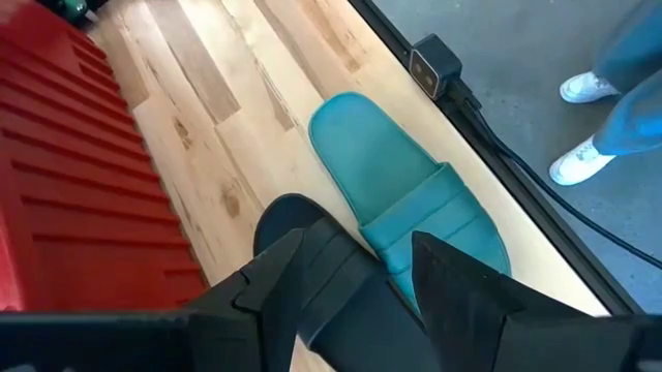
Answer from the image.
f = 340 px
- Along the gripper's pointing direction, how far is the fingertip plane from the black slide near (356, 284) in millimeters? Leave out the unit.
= 148
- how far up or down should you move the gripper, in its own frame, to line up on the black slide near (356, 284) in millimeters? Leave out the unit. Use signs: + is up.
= -121
